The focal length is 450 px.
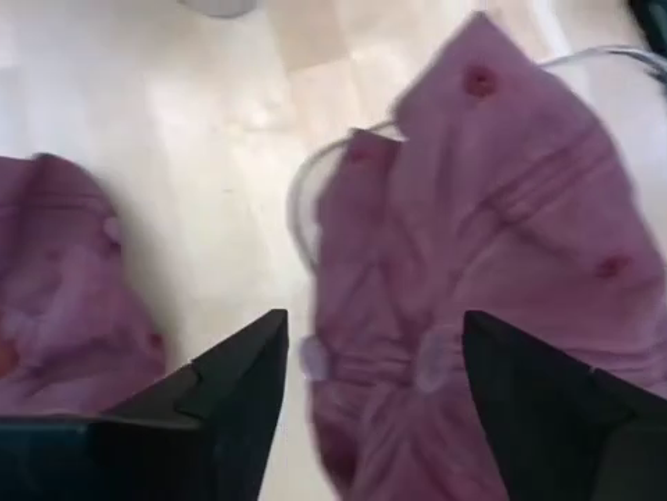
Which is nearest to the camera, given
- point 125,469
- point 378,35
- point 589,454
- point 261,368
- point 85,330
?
point 125,469

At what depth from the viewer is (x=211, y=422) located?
0.198 feet

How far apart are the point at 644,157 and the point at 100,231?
0.362m

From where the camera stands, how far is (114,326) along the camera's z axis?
257 mm

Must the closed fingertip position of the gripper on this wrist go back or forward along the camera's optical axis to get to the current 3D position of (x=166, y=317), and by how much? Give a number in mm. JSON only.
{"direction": "forward", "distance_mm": 185}

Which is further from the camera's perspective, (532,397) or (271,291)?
(271,291)

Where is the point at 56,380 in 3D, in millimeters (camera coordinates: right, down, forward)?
(-167, 78, 270)

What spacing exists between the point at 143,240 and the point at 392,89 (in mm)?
202

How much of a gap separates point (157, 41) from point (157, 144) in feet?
0.271

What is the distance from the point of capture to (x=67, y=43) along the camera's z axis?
341mm

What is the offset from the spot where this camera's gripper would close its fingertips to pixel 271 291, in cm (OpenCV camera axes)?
(-5.1, 0.7, 18.4)

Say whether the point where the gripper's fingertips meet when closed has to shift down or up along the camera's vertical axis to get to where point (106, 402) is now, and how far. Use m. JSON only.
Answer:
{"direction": "down", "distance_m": 0.069}

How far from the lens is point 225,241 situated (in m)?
0.303

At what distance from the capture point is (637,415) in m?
0.059

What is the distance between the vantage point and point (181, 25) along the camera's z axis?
0.337 meters

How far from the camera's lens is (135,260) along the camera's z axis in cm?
30.4

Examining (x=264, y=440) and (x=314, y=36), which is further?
(x=314, y=36)

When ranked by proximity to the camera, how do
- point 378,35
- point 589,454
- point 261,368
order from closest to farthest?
point 589,454 < point 261,368 < point 378,35

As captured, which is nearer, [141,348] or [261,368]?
[261,368]

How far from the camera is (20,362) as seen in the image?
28.2 cm

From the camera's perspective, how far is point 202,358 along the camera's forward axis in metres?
0.079

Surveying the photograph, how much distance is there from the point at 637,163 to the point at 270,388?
0.314 meters

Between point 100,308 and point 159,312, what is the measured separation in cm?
4.3

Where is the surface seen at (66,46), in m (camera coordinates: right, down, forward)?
(-0.203, -0.154, 0.340)

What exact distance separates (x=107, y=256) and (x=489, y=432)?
253 mm

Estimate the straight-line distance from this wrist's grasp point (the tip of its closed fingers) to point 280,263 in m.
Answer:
0.194

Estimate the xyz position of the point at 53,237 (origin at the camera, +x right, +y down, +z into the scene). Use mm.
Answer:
(-188, -9, 302)
